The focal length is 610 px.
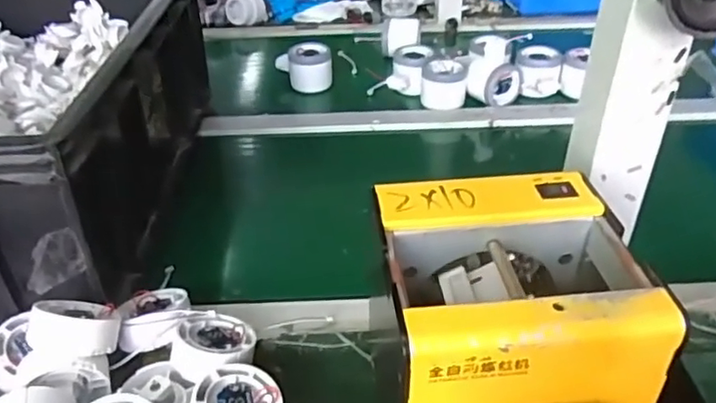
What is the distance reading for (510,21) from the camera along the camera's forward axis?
102.3cm

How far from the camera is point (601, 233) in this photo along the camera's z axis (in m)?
0.322

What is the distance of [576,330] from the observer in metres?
0.259

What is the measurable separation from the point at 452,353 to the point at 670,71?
215 millimetres

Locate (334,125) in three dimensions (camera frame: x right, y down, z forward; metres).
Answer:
(-0.029, -0.095, 0.754)

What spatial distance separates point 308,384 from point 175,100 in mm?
387

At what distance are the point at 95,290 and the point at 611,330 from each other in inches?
13.50

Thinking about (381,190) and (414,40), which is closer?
(381,190)

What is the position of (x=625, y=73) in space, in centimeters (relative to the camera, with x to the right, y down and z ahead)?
(15.3, -7.3, 34.6)

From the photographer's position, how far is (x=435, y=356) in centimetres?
25.6

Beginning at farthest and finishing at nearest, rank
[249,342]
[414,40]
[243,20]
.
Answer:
[243,20], [414,40], [249,342]

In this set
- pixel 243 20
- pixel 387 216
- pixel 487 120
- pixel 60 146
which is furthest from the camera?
pixel 243 20

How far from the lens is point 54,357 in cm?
38.3

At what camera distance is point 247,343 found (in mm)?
410

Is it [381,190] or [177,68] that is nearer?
[381,190]

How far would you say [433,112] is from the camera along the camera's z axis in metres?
0.758

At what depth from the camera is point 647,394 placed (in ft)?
0.936

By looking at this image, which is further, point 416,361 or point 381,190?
point 381,190

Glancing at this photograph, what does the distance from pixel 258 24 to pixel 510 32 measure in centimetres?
43.7

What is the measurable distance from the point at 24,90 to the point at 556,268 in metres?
0.553

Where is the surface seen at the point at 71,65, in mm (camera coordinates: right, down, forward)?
(-336, -159, 709)

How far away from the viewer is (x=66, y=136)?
368mm

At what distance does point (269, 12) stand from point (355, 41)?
20.1cm
